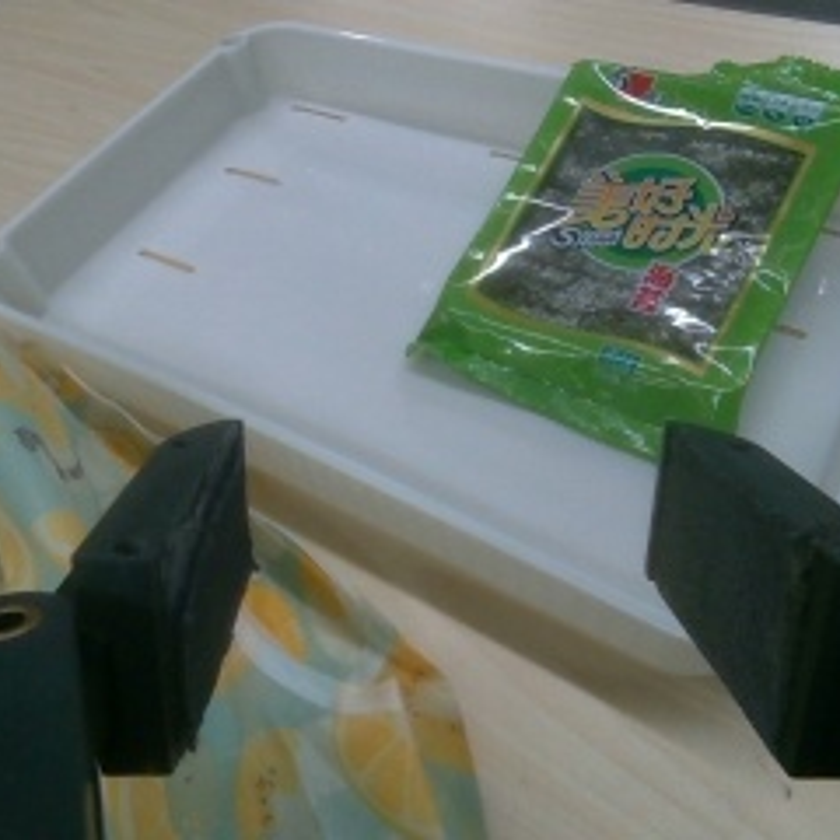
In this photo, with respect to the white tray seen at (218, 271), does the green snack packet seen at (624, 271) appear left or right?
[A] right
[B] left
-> A
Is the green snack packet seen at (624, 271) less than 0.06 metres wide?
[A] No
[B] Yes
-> A
